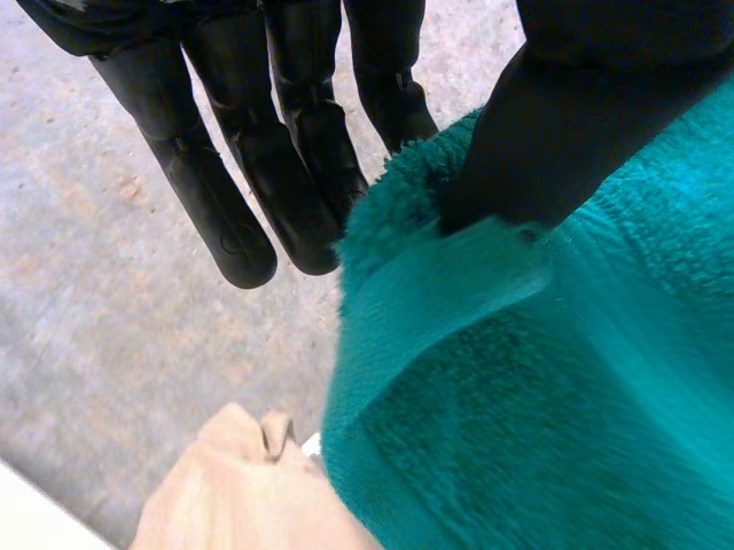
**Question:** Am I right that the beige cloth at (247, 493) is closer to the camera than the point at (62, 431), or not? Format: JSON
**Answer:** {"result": true}

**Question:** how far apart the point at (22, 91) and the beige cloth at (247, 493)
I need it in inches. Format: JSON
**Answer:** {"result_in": 20.9}

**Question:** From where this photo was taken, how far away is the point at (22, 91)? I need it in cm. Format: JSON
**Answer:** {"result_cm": 51.1}

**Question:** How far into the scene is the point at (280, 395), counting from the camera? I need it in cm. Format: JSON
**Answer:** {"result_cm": 63.4}

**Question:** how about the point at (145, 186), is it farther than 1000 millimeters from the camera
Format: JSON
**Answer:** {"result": false}

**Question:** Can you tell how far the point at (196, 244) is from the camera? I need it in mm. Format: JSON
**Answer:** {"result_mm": 584}

